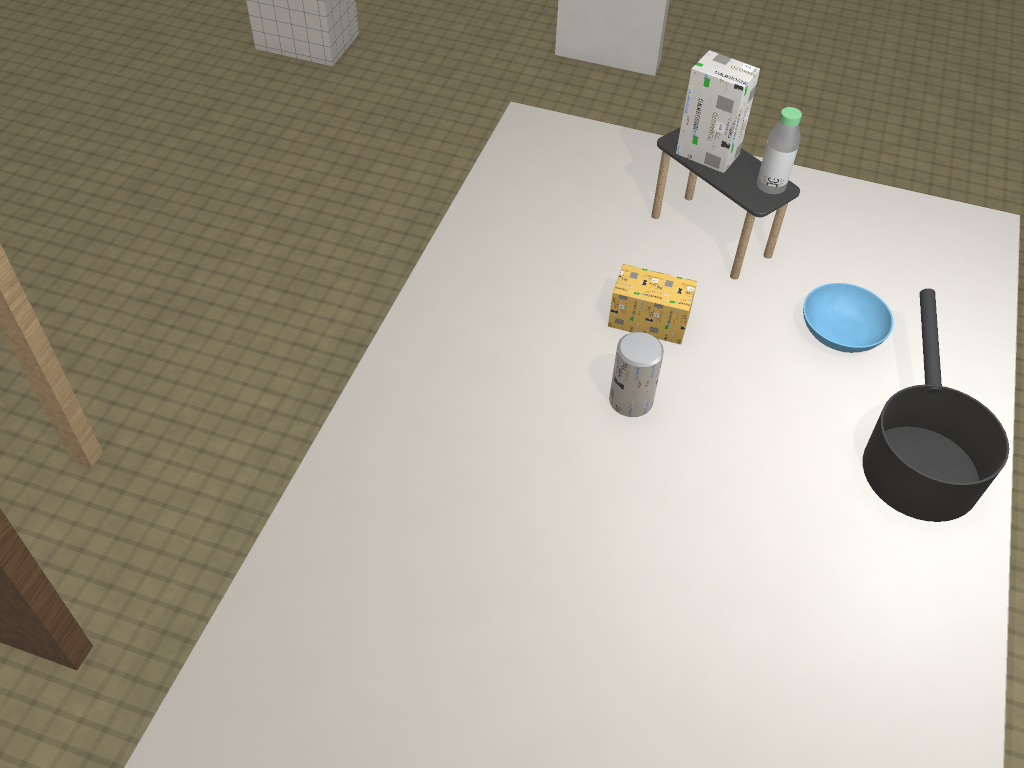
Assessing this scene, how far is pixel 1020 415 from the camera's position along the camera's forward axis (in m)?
2.363

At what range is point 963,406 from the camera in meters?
1.436

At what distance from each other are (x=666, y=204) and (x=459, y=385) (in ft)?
1.816

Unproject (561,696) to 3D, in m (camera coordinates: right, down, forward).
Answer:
(0.060, 0.378, 1.229)

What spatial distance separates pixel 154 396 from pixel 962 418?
1714 millimetres

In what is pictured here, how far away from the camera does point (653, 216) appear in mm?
1783

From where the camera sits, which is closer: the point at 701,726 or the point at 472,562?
the point at 701,726

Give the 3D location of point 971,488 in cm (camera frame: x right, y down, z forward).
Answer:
(60.4, 13.7, 133.5)

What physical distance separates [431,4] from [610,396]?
236.6 centimetres

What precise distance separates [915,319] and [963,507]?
38.3cm

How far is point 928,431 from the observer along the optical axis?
4.904 ft

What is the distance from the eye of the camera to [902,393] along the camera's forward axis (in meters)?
1.429

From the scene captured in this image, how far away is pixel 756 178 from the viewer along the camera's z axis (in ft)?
5.323

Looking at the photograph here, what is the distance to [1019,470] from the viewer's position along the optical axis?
226.3 centimetres

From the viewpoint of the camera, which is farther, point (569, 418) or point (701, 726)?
point (569, 418)

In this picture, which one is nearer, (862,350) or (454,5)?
(862,350)

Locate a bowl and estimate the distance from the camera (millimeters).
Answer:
[847, 317], 1638 millimeters

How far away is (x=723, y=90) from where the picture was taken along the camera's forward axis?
1.527m

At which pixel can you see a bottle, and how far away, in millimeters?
(780,152), 1538 millimeters
